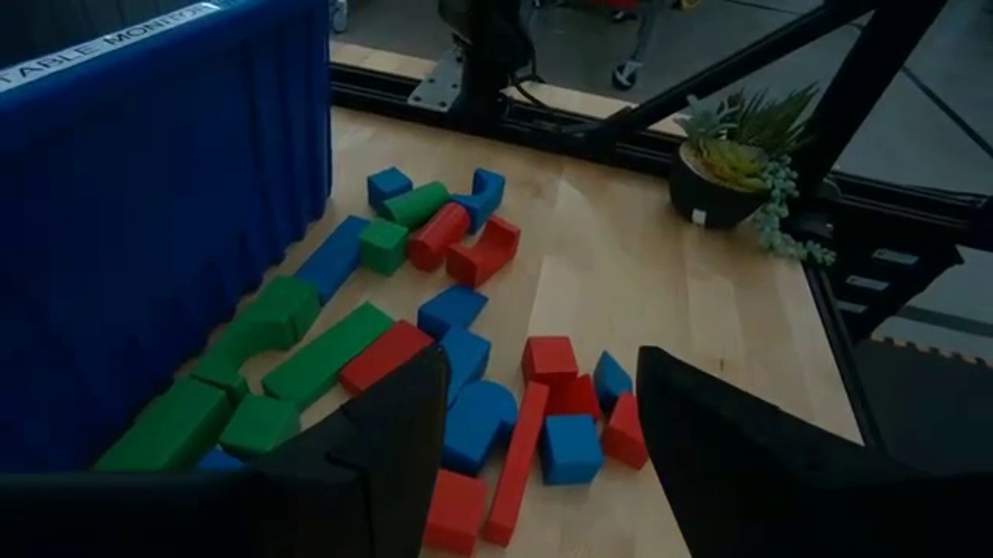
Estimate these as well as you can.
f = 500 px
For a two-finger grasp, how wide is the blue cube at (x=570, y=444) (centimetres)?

3.3 centimetres

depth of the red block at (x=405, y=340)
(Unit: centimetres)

34.2 centimetres.

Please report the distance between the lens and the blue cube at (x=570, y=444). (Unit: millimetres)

That's 288 millimetres.

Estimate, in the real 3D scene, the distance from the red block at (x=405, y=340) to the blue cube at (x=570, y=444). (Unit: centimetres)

Straight line: 12.9 centimetres.

